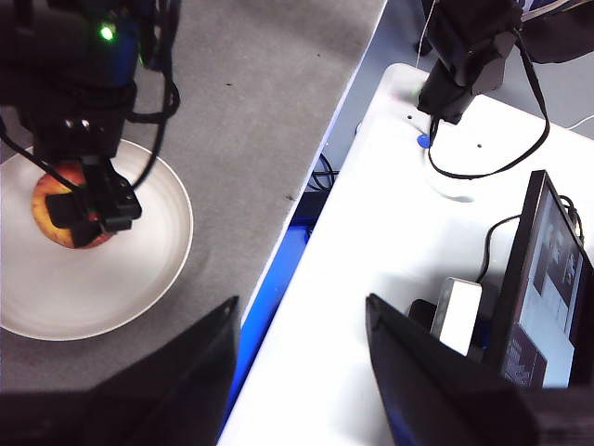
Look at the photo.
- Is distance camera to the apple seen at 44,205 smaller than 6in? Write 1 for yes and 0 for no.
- 0
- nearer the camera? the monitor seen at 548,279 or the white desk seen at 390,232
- The monitor
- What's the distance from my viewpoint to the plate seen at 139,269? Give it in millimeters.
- 399mm
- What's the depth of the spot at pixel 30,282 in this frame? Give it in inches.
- 15.0in
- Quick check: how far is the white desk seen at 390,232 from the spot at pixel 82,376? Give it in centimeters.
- 32.4cm
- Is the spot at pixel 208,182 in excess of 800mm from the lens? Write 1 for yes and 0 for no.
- 0
